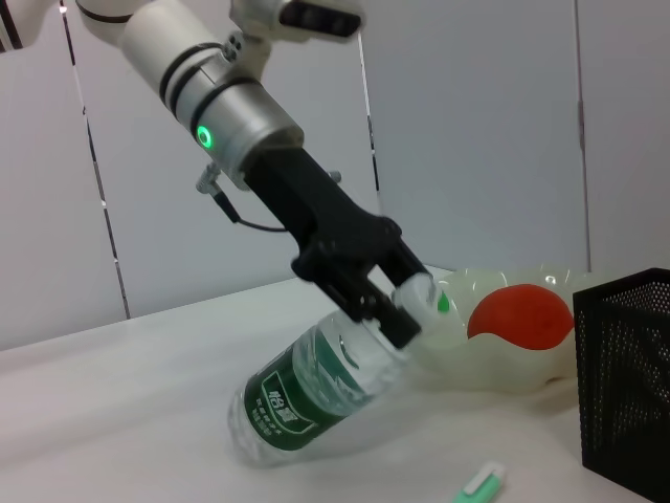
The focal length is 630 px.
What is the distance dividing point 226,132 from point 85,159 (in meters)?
0.531

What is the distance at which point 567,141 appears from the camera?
655 millimetres

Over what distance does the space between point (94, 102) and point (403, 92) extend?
0.415m

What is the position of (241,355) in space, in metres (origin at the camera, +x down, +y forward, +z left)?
(0.108, 0.666, 0.106)

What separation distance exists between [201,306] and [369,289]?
574mm

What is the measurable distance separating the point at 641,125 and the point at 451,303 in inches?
9.32

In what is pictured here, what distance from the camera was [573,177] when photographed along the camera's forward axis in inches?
25.92

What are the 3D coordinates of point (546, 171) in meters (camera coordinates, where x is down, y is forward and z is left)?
(-0.088, 0.688, -0.221)

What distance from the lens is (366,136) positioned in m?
0.987

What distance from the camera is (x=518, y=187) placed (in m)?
0.731

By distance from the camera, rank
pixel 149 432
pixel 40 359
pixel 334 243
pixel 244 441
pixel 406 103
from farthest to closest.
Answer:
pixel 406 103 > pixel 40 359 > pixel 149 432 > pixel 244 441 > pixel 334 243

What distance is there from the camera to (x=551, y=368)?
0.457 meters

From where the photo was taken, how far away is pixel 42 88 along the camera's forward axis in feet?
2.667

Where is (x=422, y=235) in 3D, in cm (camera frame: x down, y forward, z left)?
(-2.6, 92.9, -11.8)

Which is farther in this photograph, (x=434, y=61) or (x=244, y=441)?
(x=434, y=61)

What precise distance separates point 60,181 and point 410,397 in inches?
22.65

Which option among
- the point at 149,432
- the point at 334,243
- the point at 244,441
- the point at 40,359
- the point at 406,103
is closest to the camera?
the point at 334,243

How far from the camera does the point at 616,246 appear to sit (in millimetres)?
630

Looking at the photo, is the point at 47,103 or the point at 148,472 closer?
the point at 148,472

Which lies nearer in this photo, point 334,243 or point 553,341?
point 334,243

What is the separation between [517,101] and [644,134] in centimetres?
16.1

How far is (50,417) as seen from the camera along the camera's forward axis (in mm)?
577

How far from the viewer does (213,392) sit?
1.903 feet
